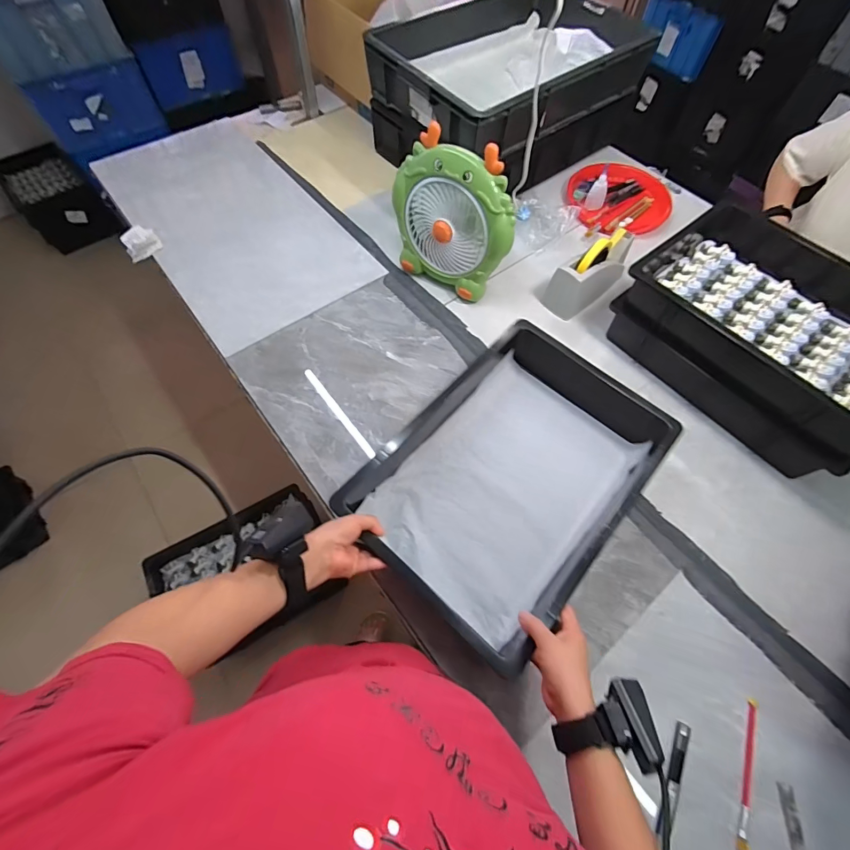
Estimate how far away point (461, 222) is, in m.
0.785
